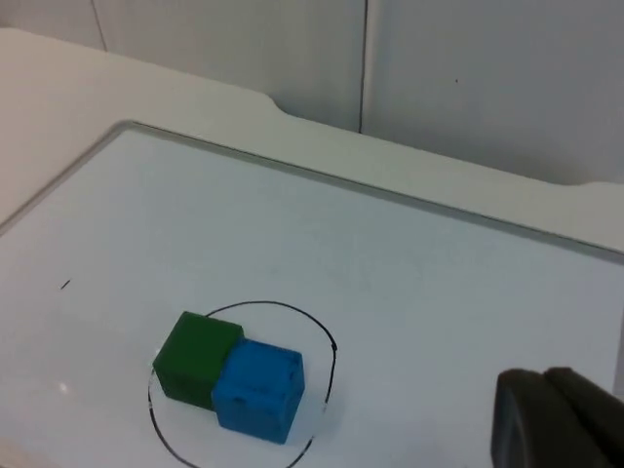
### In three-dimensional space, how far apart are the circle seen at <332, 342> and the green cube seen at <197, 358>, in m? Roughly is fine.
0.12

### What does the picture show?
A green block and a blue block sit together inside a thin dark circle on a white surface, with part of a black gripper at the lower right.

### please estimate depth for the spot at <476, 346>
Report lengths in m. Roughly is fine.
0.48

### Tell me the distance from the viewpoint to the green cube seen at <197, 358>. Report lengths in m. Roughly is fine.
0.42

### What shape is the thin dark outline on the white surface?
roughly a circle

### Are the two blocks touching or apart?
touching, side by side

